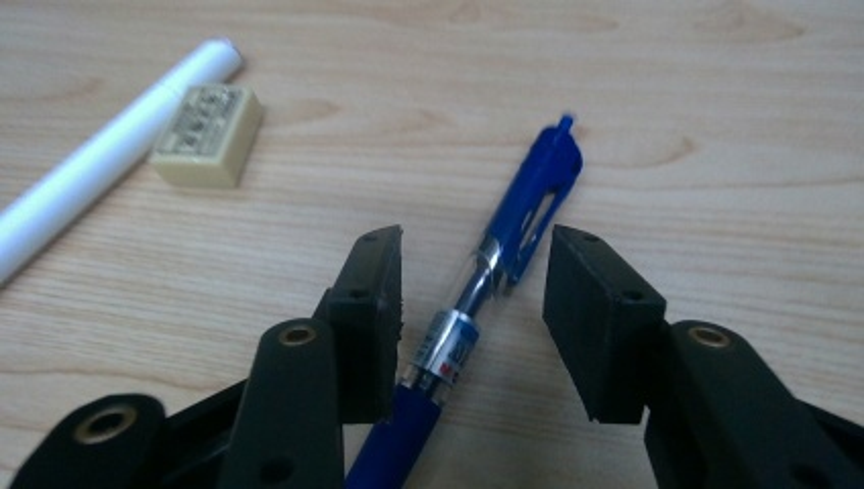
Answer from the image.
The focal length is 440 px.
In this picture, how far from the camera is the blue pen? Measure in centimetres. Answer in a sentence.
The camera depth at the blue pen is 11.3 cm.
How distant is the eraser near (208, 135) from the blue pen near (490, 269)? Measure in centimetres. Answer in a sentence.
Measured point to point, the blue pen and the eraser are 9.2 cm apart.
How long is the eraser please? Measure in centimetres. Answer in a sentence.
Based on the photo, the length of the eraser is estimated at 3.5 cm.
